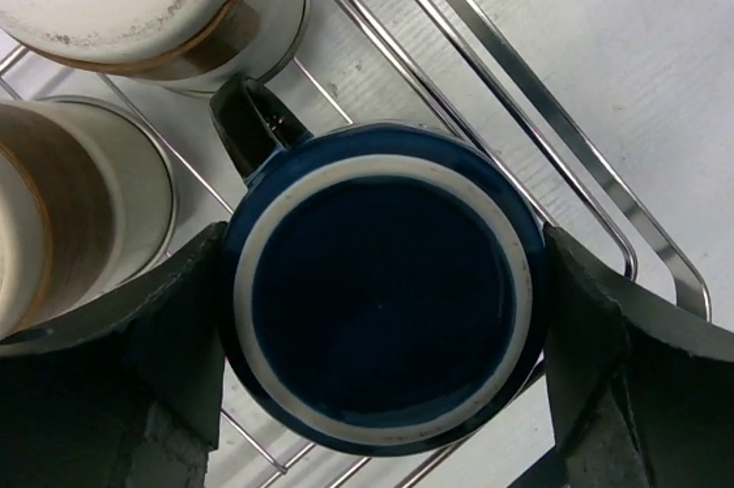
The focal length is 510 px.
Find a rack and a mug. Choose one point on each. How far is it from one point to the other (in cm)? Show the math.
Rack: at (692, 295), depth ≈ 23.9 cm
Mug: at (384, 272), depth ≈ 11.5 cm
Offset across the image ≈ 14.1 cm
Depth offset = 23.9 - 11.5 = 12.4 cm
Total distance = sqrt(offset across the image^2 + depth offset^2) = sqrt(14.1^2 + 12.4^2) = 18.8 cm
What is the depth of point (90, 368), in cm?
7.0
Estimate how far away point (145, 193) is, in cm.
17.3
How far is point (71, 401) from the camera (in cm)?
6.6
